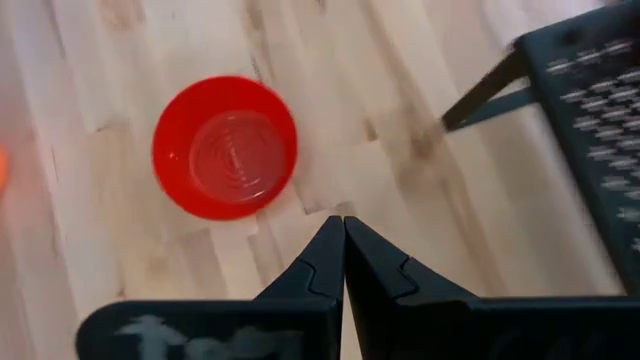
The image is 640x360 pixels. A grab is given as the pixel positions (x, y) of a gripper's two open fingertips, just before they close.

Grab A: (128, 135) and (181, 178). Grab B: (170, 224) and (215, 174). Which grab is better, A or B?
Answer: B

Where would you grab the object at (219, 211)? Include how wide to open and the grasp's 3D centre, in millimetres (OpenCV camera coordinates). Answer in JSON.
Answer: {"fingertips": [[158, 108], [212, 149]], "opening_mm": 64, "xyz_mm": [-118, -45, 287]}

